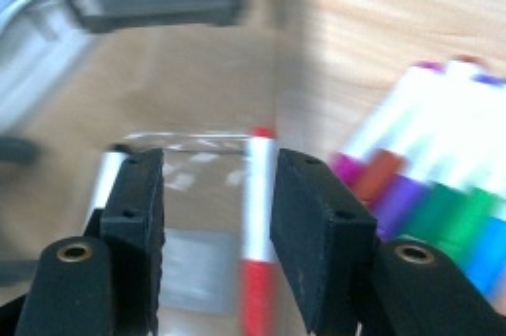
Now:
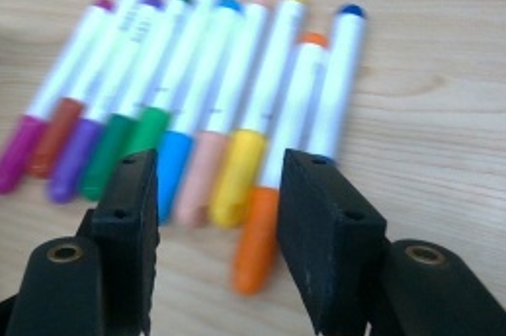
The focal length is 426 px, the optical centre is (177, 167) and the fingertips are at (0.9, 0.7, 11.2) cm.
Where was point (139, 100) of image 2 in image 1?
[468, 178]
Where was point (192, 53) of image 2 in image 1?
out of view
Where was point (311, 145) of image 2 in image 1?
out of view
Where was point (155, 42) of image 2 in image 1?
[488, 125]
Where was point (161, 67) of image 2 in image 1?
[493, 153]
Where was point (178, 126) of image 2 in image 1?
out of view
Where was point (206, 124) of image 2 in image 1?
out of view
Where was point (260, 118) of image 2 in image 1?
out of view
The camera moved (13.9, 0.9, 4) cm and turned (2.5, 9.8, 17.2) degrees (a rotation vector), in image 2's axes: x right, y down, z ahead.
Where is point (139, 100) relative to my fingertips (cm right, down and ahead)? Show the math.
In image 1: (468, 178)
Lens distortion: small
Corrected for the turn = (468, 178) rotated by (-2.5, -9.8, -17.2) degrees = (366, 126)
Shift in x = 366 - 139 = 227 px
Pixels from centre = 366 - 177 = 189 px
Depth = (focal length * move right - pixels from centre * move ahead) / shift = (426 * 13.9 - 189 * 4) / 227 = (5921.4 - 756) / 227 = 5165.4 / 227 = 22.8 cm
Right of the camera = (x - centre x) * depth / focal length = (139 - 177) * 22.8 / 426 = -2.0 cm
Down from the camera = (y - centre y) * depth / focal length = (100 - 167) * 22.8 / 426 = -3.6 cm
From the fingertips = (right, down, depth) - fingertips = (-2.0, -3.6, 22.8) - (0.9, 0.7, 11.2) = (-2.9, -4.3, 11.6) cm
Between the fingers? no
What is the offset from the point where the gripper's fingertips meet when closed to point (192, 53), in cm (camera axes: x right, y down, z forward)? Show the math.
In image 1: out of view, so can't triangulate
Estimated depth: about 23.1 cm
Right of the camera = (x - centre x) * depth / focal length = (192 - 177) * 23.1 / 426 = 0.8 cm
Down from the camera = (y - centre y) * depth / focal length = (53 - 167) * 23.1 / 426 = -6.2 cm
From the fingertips = (right, down, depth) - fingertips = (0.8, -6.2, 23.1) - (0.9, 0.7, 11.2) = (-0.1, -6.9, 11.9) cm
Between the fingers? no
